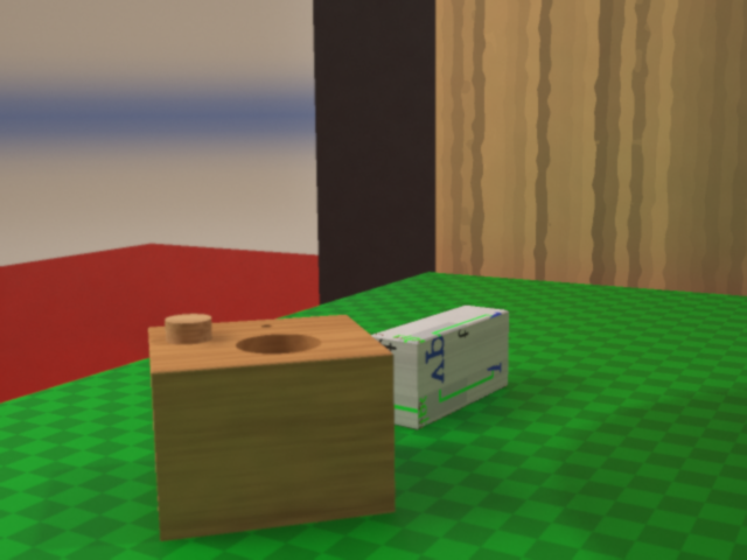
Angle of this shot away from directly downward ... 81 deg
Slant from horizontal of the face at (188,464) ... 90 deg
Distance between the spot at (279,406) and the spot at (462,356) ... 14 centimeters
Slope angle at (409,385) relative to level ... 90 deg
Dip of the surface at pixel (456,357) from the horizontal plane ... 90 deg
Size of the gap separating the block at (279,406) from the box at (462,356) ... 3 centimeters
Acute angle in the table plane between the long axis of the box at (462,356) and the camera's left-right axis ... 54 deg
